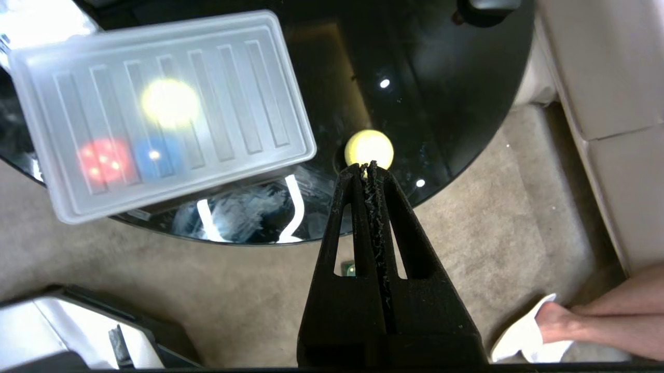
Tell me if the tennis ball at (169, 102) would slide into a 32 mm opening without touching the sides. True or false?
false
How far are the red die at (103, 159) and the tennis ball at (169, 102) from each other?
approx. 90 mm
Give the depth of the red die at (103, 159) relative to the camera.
approx. 343 mm
